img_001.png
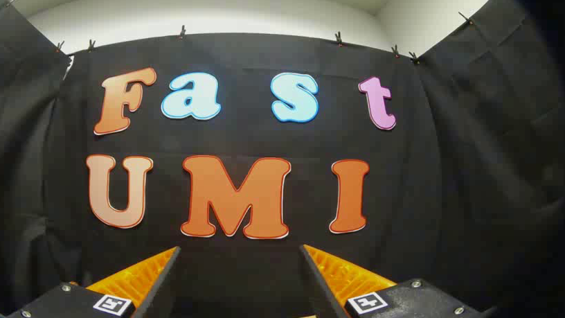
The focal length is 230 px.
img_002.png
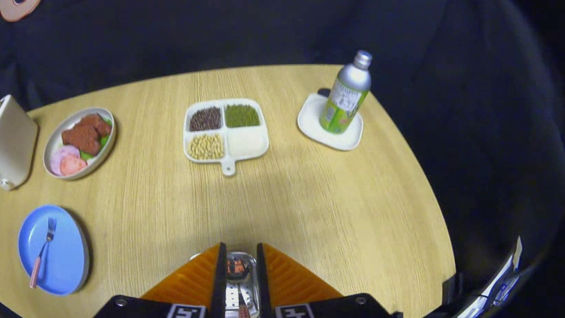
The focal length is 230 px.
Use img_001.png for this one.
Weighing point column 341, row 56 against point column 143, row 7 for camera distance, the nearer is point column 341, row 56.
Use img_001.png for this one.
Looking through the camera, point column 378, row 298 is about 7.2 cm away.
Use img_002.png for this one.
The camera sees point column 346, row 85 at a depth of 33.3 cm.
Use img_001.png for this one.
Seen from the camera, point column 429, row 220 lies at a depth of 83.7 cm.
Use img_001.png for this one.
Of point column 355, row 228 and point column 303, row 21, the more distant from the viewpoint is point column 303, row 21.
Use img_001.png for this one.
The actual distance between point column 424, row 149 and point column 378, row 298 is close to 101.7 cm.
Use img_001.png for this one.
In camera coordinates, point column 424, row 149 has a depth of 88.3 cm.
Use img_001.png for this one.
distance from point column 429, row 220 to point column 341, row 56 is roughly 92.7 cm
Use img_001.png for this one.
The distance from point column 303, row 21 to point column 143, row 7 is 138.0 cm.
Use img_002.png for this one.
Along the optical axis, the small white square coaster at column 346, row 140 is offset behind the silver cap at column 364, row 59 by 14.7 cm.
